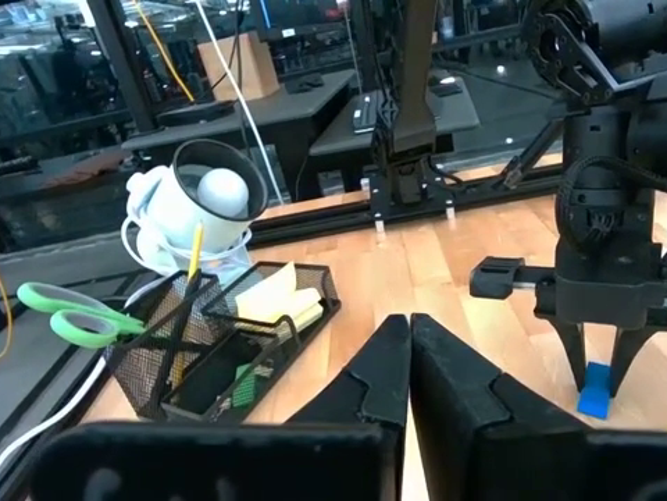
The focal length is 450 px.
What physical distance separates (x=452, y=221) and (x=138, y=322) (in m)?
0.436

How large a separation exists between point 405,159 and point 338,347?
1.008 ft

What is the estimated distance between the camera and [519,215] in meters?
0.614

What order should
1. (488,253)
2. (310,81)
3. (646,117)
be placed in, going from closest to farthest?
(646,117)
(488,253)
(310,81)

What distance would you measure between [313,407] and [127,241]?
529 millimetres

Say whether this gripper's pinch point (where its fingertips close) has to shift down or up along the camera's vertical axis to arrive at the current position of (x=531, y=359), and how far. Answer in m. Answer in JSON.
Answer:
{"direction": "down", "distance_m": 0.073}

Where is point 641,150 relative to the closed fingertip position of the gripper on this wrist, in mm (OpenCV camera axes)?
(154, -76, 131)

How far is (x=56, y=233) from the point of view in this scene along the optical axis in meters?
3.417

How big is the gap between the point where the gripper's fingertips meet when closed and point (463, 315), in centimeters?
36.0

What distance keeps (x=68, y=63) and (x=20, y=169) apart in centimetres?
112.2

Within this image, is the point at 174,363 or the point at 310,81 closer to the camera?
the point at 174,363

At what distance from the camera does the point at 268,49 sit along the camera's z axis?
4.076 feet

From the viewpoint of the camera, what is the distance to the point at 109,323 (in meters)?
0.353

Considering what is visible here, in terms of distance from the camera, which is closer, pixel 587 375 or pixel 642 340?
pixel 642 340

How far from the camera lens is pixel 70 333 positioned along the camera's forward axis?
1.012ft

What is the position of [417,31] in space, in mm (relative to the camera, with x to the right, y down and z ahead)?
(94, -245, 498)

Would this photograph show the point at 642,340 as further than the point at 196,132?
No

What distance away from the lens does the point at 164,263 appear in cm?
51.9

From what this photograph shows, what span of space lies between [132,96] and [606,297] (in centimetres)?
107.5

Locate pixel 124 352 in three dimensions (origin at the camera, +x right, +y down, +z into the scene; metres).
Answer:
(-0.163, 0.080, 0.363)

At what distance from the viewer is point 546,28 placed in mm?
272

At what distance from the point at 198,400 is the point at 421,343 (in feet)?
1.197

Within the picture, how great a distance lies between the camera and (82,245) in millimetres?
3427

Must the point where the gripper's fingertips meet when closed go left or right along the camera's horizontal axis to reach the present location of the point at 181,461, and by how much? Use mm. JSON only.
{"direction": "left", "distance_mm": 30}

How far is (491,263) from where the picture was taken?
36.4 cm

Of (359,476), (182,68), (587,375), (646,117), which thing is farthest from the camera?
(182,68)

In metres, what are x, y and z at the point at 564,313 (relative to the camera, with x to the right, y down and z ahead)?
(0.145, 0.040, 0.272)
